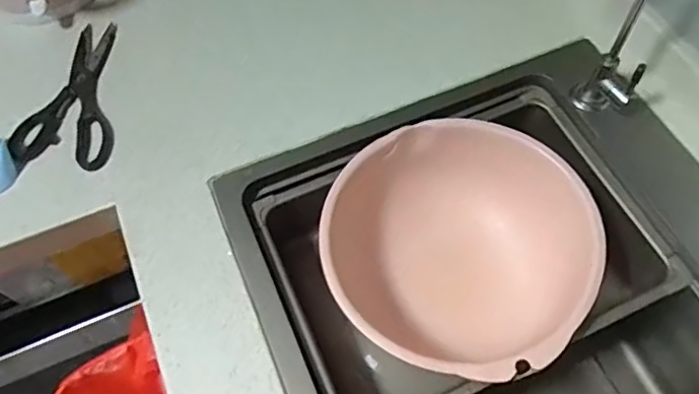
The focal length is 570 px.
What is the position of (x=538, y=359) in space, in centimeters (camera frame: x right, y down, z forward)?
(15.7, 13.5, 46.5)

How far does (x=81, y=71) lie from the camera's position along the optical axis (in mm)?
711

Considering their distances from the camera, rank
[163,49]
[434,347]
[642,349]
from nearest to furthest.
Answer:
[434,347]
[642,349]
[163,49]

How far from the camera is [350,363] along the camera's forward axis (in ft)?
1.860

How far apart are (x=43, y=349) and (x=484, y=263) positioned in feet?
1.897

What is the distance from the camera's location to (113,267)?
82.4 centimetres

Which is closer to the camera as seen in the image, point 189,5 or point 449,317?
point 449,317

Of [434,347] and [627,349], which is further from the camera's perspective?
[627,349]

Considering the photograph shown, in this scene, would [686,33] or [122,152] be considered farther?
[122,152]

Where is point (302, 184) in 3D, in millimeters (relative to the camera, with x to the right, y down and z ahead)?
(-50, -13, 612)

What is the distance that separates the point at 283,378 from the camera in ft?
1.601

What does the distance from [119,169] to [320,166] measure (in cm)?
22.1

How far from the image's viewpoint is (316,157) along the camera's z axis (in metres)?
0.617

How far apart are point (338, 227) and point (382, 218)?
0.171 feet

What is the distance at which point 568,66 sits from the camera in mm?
642

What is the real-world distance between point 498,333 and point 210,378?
0.283m

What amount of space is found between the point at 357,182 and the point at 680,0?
381 mm

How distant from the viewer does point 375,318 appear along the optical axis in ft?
1.849

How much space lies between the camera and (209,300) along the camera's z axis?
52.5 cm

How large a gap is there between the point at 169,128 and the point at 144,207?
10.9 cm

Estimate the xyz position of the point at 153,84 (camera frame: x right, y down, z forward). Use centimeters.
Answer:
(-23.5, -13.4, 69.3)

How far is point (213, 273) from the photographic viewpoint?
1.773 feet

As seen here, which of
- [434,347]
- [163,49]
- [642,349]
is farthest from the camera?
[163,49]
